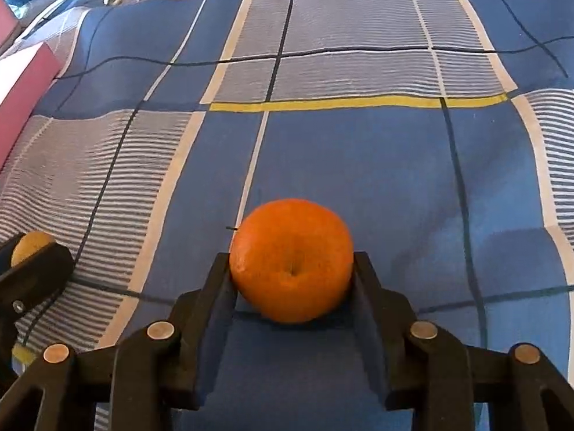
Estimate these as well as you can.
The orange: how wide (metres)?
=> 0.039 m
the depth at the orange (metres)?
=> 0.101 m
